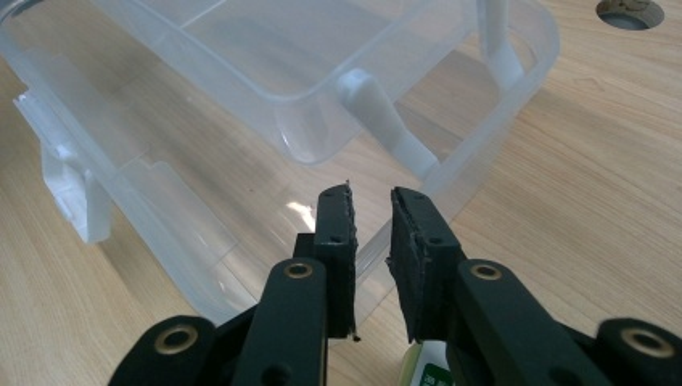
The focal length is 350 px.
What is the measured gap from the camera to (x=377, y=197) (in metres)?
0.24

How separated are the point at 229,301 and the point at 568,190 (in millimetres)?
222

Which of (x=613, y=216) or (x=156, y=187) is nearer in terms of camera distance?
(x=613, y=216)

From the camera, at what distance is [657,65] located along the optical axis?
0.858 feet

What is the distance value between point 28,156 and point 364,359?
319mm

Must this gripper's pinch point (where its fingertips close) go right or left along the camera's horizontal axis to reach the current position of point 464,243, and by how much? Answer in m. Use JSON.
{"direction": "right", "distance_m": 0.066}

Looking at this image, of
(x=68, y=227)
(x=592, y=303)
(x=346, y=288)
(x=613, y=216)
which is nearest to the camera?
(x=346, y=288)

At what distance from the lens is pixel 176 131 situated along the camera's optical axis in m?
0.29

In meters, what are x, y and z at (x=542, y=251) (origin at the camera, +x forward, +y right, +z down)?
(0.202, 0.118, 0.034)

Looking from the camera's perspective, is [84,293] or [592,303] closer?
[592,303]

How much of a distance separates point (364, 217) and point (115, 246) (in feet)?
0.56

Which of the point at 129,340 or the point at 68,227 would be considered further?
the point at 68,227

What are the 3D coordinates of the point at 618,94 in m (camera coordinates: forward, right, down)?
(0.253, 0.204, -0.073)

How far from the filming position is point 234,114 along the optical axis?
0.29 m

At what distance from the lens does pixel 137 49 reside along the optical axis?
0.35m

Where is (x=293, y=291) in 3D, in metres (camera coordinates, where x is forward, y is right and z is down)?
(0.066, -0.009, 0.019)

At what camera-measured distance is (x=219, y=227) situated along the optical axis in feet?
0.78

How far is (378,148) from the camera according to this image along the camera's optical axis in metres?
0.25

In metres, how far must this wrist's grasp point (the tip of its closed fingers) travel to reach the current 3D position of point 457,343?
0.05

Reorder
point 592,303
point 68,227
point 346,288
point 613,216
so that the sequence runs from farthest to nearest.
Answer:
point 68,227
point 613,216
point 592,303
point 346,288

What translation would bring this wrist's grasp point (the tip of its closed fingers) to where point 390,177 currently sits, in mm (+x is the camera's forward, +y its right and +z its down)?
(130, 26, -20)

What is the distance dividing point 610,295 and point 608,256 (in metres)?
0.02

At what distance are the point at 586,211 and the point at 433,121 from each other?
11.4cm

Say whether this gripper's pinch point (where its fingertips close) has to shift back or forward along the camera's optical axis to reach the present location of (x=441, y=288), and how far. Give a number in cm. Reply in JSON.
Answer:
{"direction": "back", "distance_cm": 3.5}

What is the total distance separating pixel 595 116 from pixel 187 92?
0.33 m

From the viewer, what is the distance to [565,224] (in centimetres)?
20.9

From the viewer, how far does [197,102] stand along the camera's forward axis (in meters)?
0.30
